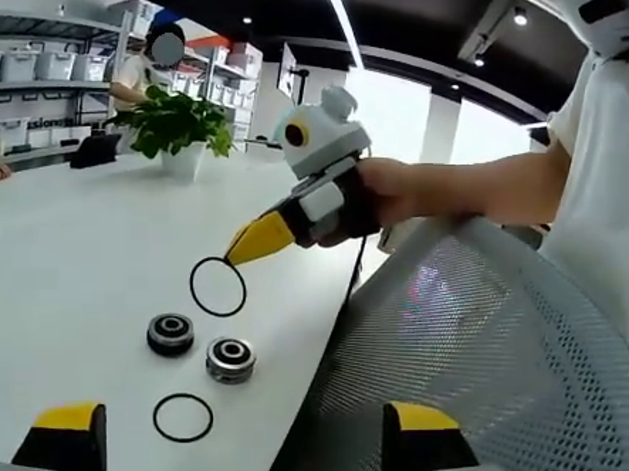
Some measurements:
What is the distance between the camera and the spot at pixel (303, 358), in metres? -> around 0.271 metres
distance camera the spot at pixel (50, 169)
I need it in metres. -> around 0.772 metres
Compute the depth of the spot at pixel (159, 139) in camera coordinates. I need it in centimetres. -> around 81.0 centimetres
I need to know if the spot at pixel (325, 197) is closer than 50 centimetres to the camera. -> yes
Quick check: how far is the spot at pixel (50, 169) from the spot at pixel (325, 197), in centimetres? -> around 112.8 centimetres
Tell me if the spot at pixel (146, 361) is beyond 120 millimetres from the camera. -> yes
